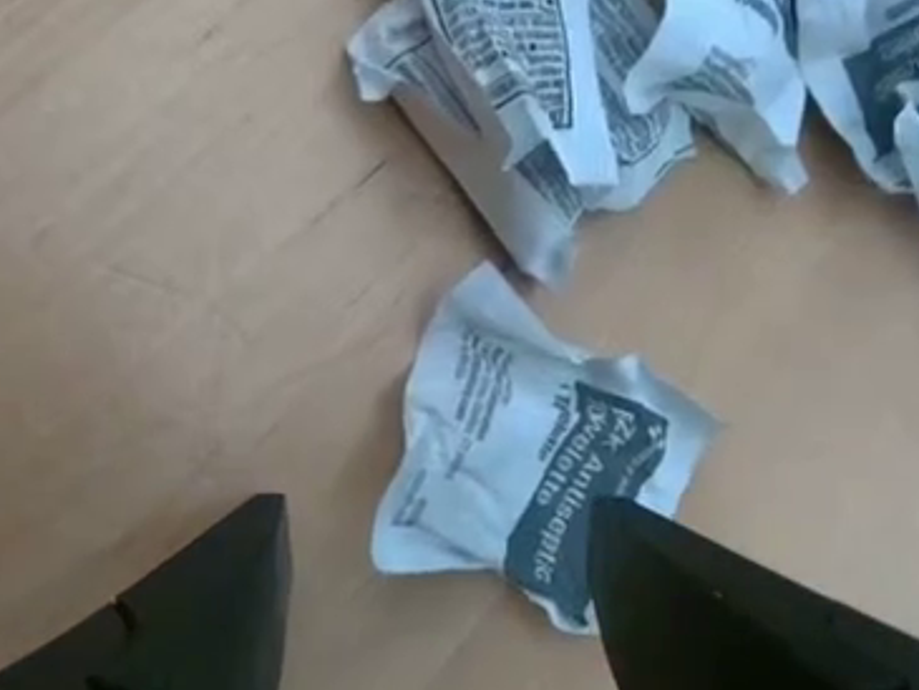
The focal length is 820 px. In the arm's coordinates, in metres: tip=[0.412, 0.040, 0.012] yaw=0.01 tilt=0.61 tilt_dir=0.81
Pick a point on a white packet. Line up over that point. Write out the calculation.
White packet: pixel (545, 426)
Where the gripper would land: (419, 542)
Error right in the picture ≈ 0.020 m
Error up in the picture ≈ 0.017 m
Picture right, in the arm's axes = (cos(yaw), sin(yaw)) = (cos(0.01), sin(0.01)) = (1.000, 0.010)
Picture up, in the arm's axes = (-sin(yaw), cos(yaw)) = (-0.010, 1.000)
Move = error right × picture right + error up × picture up = 0.020 × (1.000, 0.010) + 0.017 × (-0.010, 1.000) = (0.020, 0.017) m
New position = tip + move = (0.412, 0.040) + (0.020, 0.017) = (0.432, 0.057) m
Distance to move = √(0.020² + 0.017²) = 0.026 m
Lined up before the move (within 0.02 m)? 0.026 ≥ 0.02, so no
